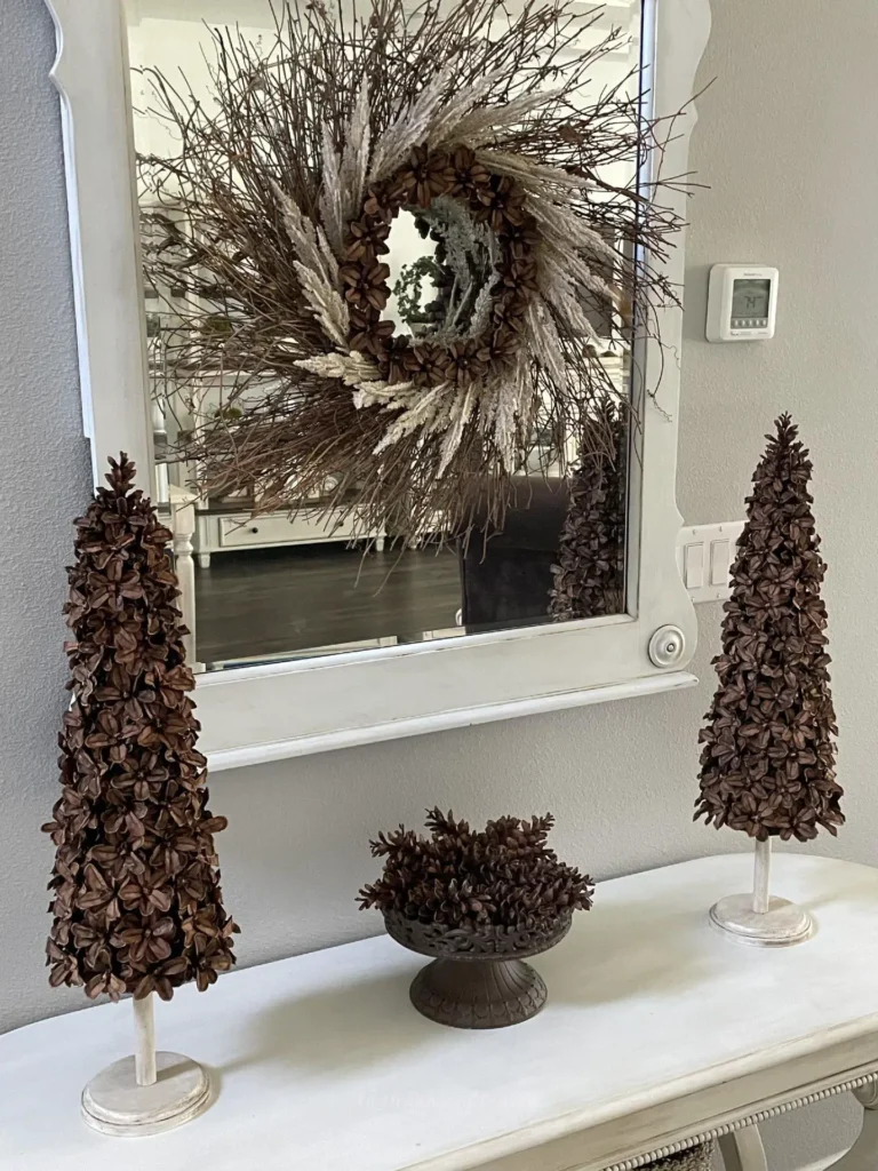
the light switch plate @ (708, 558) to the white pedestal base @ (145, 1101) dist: 1.04 metres
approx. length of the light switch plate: 0.11 metres
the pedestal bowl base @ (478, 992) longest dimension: 0.16 metres
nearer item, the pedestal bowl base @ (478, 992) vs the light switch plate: The pedestal bowl base
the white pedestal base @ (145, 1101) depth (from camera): 1.81 metres
